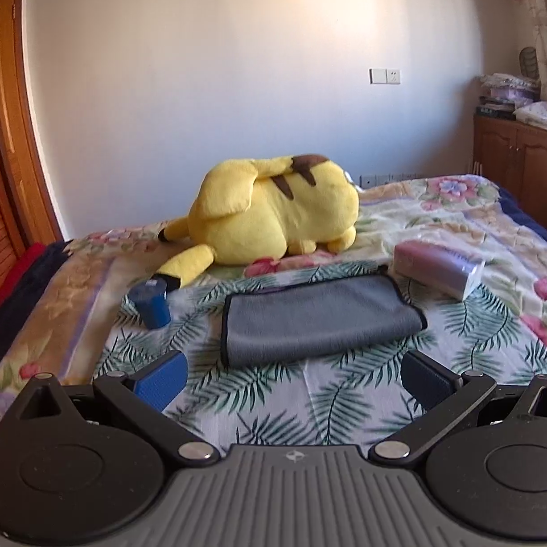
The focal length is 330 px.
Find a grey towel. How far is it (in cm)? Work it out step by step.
Position in the image: (309, 320)
Edge pixels: (221, 334), (412, 306)
Size in pixels = √((412 − 221)² + (334 − 306)²) = 193 px
True size ≈ 28.3 cm
Distance = focal length × true size / size in pixels = 330 × 28.3 / 193 = 48.4 cm
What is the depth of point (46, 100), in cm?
120.4
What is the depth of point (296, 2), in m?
1.212
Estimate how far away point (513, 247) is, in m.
0.691
